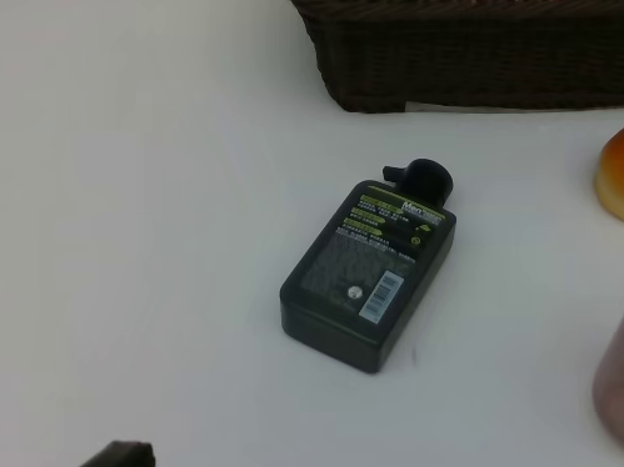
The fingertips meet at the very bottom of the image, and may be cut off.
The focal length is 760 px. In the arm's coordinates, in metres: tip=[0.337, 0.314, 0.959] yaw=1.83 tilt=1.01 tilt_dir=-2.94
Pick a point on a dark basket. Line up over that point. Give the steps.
Dark basket: at (502, 60)
Where the gripper would land: below the image
Error right in the image: about 0.096 m
Error up in the image: about 0.349 m
Image right, in the arm's axes = (cos(yaw), sin(yaw)) = (cos(1.83), sin(1.83)) = (-0.256, 0.967)
Image up, in the arm's axes = (-sin(yaw), cos(yaw)) = (-0.967, -0.256)
Move = error right * image right + error up * image up = 0.096 * (-0.256, 0.967) + 0.349 * (-0.967, -0.256) = (-0.362, 0.003) m
New position = tip + move = (0.337, 0.314) + (-0.362, 0.003) = (-0.025, 0.317) m
Length of the move = sqrt((-0.362)^2 + 0.003^2) = 0.362 m
Lined up before the move (within 0.02 m)? 0.362 >= 0.02, so no
